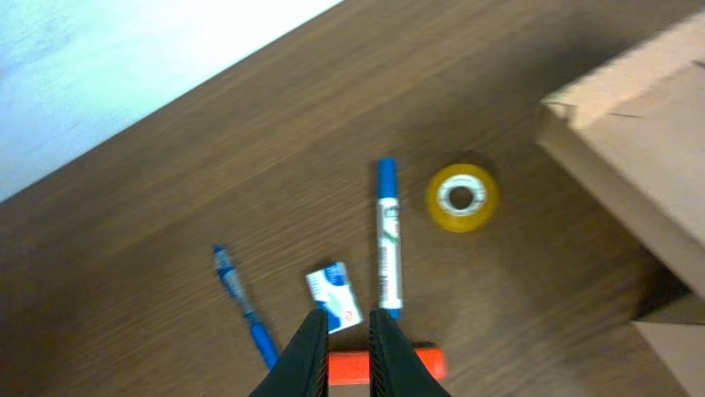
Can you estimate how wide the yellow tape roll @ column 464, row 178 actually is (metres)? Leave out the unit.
0.059

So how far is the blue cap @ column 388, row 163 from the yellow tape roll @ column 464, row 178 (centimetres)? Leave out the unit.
6.8

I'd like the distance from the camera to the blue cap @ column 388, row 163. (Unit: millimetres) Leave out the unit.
326

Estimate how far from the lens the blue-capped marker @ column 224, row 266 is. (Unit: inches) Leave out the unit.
13.5

